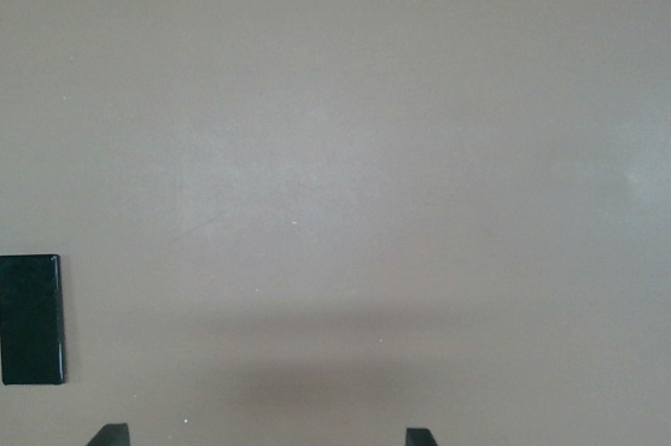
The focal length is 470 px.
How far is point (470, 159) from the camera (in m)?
0.561
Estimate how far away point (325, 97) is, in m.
0.551
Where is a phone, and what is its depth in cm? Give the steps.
Position in the image: (30, 317)
Edge pixels: (27, 255), (34, 383)
Apparent span = √((34 - 27)² + (383 - 255)²) = 128 px
Real span ≈ 15.5 cm
Distance from the camera = focal length × real span / apparent span = 470 × 15.5 / 128 = 56.9 cm
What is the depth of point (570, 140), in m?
0.562
